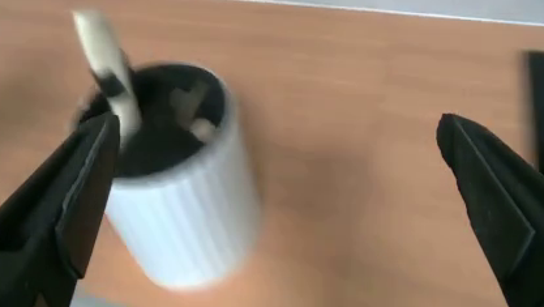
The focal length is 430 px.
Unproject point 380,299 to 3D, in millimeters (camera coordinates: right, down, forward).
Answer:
(109, 147, 441)

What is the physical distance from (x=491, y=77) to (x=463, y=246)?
0.270 meters

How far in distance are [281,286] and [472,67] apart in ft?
1.376

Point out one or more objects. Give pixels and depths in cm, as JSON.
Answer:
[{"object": "holder", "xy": [179, 195], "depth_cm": 35.9}, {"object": "handle", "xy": [101, 55], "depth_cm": 30.1}]

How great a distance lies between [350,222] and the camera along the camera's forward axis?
497 millimetres

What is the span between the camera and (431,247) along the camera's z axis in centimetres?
46.7

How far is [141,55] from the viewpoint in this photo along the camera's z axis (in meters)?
0.727

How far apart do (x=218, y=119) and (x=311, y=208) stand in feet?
0.623

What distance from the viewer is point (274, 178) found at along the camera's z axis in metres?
0.545

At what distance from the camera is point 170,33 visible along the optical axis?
2.475ft

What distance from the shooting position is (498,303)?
0.426 m

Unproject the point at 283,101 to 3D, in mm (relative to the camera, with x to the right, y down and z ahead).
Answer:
(17, -77, 625)

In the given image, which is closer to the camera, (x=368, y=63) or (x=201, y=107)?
(x=201, y=107)

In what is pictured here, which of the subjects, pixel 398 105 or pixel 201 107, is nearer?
pixel 201 107

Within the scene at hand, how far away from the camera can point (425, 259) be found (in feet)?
1.509

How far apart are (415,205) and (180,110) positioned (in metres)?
0.291

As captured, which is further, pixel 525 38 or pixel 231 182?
pixel 525 38

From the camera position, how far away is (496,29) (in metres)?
0.666
